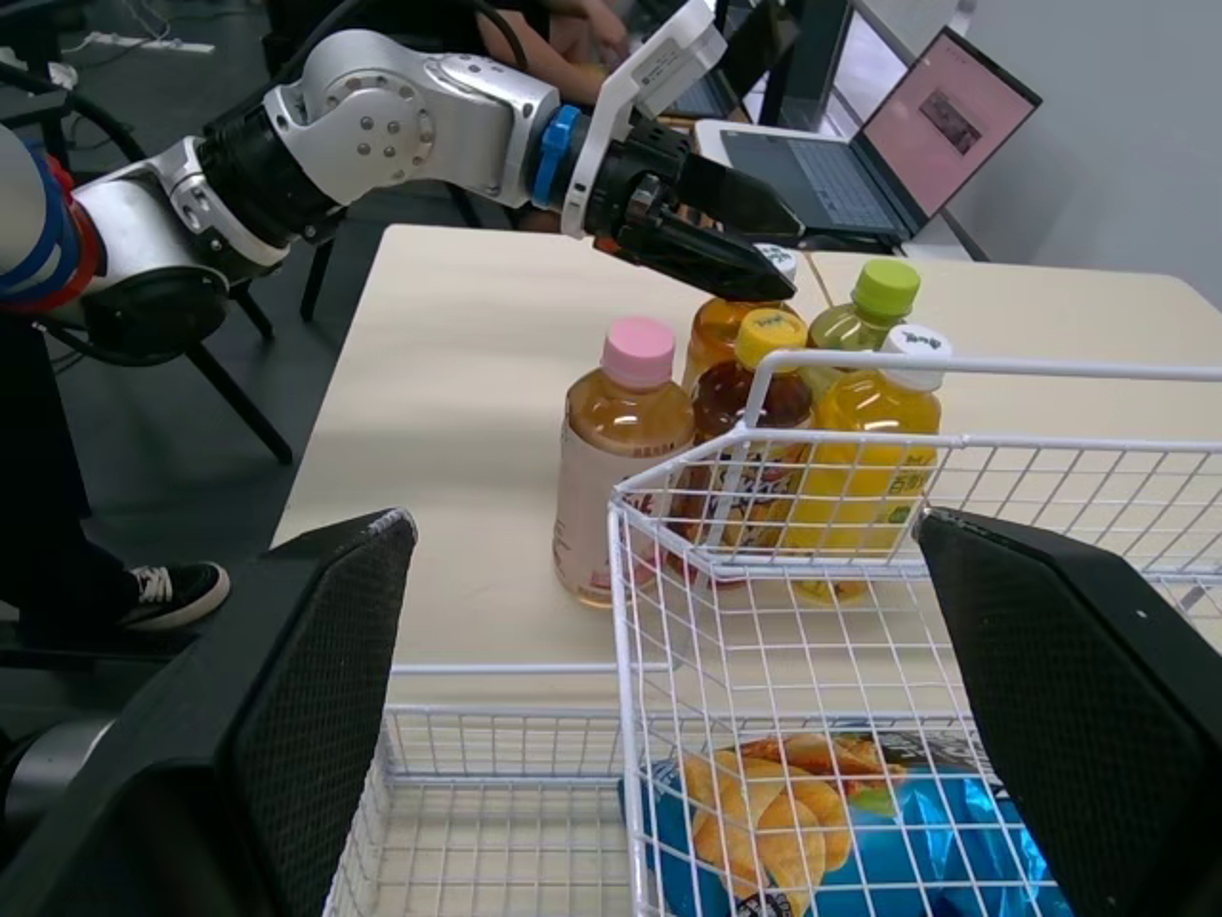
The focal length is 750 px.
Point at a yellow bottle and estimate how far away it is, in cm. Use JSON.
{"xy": [863, 491], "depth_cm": 33.8}
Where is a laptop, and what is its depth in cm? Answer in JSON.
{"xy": [875, 186], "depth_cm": 119.0}
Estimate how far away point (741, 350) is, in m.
0.348
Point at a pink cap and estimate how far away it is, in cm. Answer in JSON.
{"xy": [638, 348], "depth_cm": 32.1}
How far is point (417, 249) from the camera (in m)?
0.664
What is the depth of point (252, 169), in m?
0.348
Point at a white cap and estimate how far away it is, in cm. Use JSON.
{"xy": [909, 339], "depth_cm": 34.2}
